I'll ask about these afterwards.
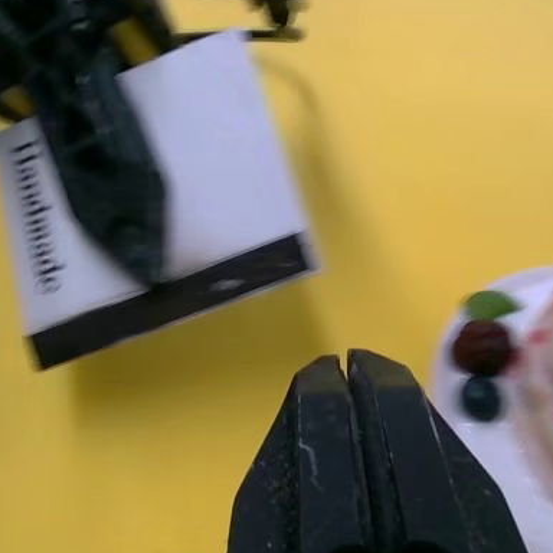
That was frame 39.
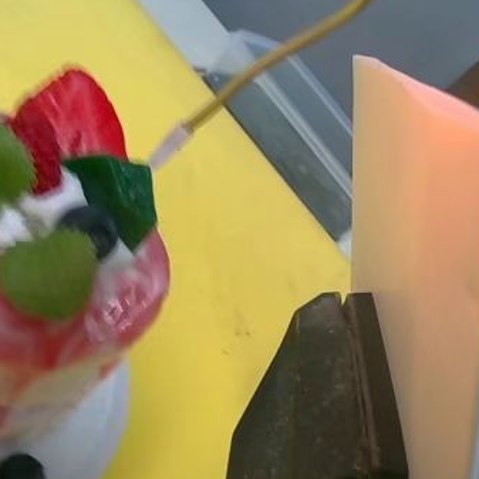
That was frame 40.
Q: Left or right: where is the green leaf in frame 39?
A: right
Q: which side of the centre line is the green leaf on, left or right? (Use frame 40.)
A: left
